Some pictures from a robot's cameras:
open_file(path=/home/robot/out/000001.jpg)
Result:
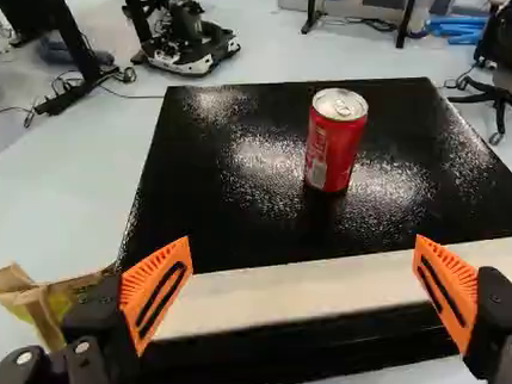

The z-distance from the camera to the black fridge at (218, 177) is 0.4 metres.
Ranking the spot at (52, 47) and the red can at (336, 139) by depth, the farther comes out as the spot at (52, 47).
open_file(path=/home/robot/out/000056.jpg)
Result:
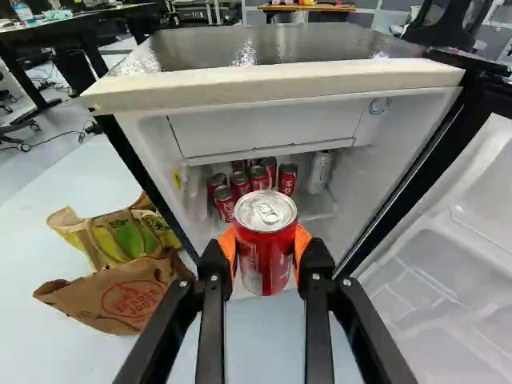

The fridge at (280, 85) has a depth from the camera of 0.2 metres.
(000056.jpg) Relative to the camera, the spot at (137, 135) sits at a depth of 0.2 metres.
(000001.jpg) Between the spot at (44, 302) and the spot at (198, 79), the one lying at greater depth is the spot at (198, 79).
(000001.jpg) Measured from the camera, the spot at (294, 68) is 2.1 metres away.
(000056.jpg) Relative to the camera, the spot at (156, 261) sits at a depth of 0.6 metres.
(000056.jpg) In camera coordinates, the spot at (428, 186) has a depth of 0.3 metres.
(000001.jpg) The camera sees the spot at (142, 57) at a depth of 2.3 metres.
